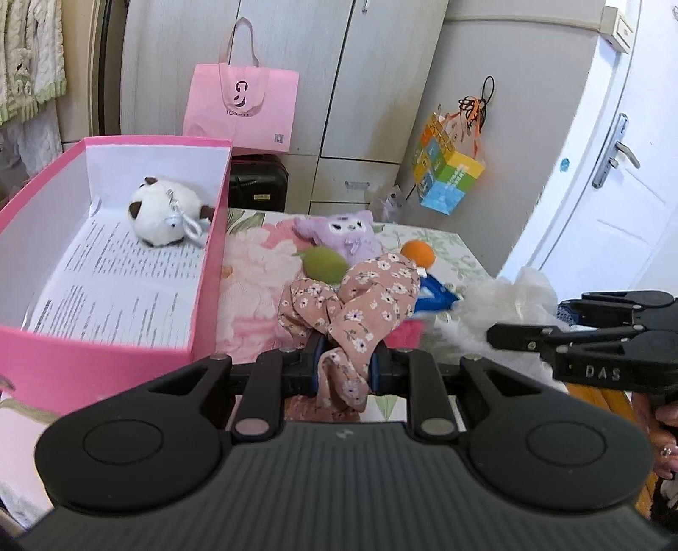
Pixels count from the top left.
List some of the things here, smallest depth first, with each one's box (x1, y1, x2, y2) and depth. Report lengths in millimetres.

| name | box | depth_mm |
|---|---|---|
| clear plastic bag | [440, 267, 570, 392] | 192 |
| white plush toy | [128, 177, 214, 247] | 285 |
| green fruit | [303, 246, 349, 285] | 327 |
| purple plush toy | [295, 210, 383, 267] | 371 |
| orange fruit | [400, 240, 436, 269] | 385 |
| colorful gift bag | [413, 98, 485, 214] | 769 |
| pink shopping bag | [183, 17, 299, 153] | 792 |
| black case | [229, 154, 289, 212] | 835 |
| clear plastic bag | [369, 186, 410, 223] | 1212 |

